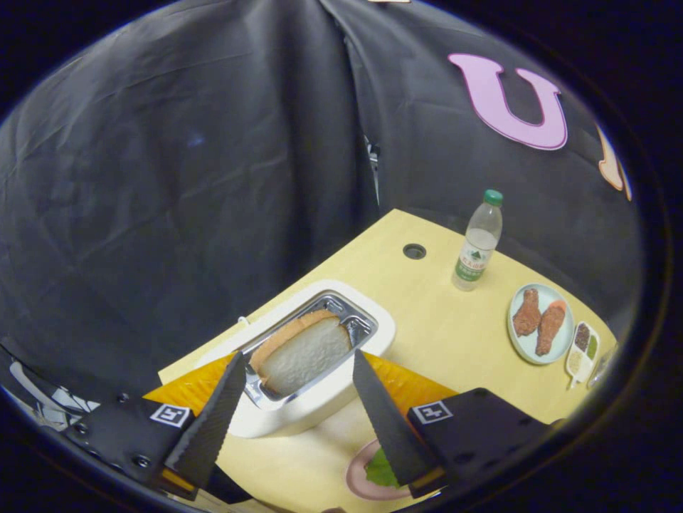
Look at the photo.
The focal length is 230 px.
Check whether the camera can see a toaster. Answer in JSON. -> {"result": true}
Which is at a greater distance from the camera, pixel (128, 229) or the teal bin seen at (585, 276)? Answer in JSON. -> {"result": null}
